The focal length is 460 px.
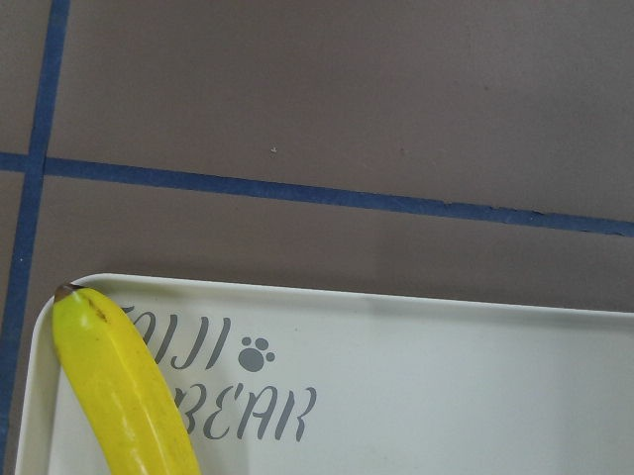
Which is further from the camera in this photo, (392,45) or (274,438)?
(392,45)

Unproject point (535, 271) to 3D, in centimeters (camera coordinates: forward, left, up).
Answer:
(28.7, -13.6, -2.0)

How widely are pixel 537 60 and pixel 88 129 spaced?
0.920 feet

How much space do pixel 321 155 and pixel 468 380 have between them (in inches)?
6.25

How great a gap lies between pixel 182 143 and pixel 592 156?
26.0 cm

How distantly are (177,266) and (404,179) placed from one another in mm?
142

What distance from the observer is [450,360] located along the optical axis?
10.69 inches

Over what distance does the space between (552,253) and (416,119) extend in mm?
120

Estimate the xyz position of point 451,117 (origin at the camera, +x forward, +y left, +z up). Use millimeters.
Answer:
(288, -84, 77)

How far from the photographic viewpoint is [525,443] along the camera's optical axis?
0.897 ft

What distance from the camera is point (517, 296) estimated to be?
0.283 m

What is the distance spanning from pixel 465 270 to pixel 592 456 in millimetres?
138

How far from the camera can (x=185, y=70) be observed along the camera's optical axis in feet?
0.874

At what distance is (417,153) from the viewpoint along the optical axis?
0.928ft

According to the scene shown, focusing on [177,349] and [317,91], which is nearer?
[177,349]

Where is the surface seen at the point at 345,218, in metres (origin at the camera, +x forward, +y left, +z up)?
(0.272, -0.016, 0.013)

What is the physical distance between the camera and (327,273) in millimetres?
267

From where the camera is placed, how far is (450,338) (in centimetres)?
27.3

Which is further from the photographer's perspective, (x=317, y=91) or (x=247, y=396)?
(x=317, y=91)

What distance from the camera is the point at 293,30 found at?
27.8cm

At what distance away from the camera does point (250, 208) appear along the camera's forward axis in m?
0.264
